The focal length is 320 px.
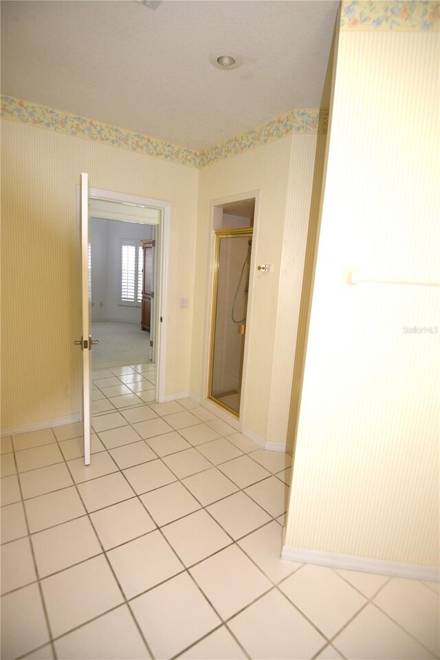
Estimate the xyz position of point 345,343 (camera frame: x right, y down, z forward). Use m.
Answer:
(0.60, 0.07, 1.53)

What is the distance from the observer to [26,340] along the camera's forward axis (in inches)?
109

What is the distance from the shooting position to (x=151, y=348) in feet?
17.0

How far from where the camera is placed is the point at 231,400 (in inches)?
144

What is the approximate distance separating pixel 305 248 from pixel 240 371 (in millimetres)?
1758

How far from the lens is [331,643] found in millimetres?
1346

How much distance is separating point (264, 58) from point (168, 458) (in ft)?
9.20

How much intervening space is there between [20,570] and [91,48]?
2.84 metres

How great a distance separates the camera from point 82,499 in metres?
2.09

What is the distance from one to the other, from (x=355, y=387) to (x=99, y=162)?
283 centimetres

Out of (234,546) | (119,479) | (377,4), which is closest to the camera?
(377,4)

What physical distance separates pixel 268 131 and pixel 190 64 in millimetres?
886

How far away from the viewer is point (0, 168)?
8.03 feet

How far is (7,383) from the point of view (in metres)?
2.71

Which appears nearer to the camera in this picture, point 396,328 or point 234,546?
point 396,328

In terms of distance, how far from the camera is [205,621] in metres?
1.40

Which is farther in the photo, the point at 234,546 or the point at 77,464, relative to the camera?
the point at 77,464

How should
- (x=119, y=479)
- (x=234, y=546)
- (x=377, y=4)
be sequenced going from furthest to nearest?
(x=119, y=479) > (x=234, y=546) > (x=377, y=4)

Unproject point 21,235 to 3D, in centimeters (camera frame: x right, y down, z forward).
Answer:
(-162, -77, 260)

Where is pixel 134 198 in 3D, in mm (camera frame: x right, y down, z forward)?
(-836, -1282, 3111)

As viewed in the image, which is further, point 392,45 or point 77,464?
point 77,464

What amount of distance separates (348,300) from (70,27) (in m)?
2.03

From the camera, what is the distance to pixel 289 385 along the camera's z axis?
2719 mm
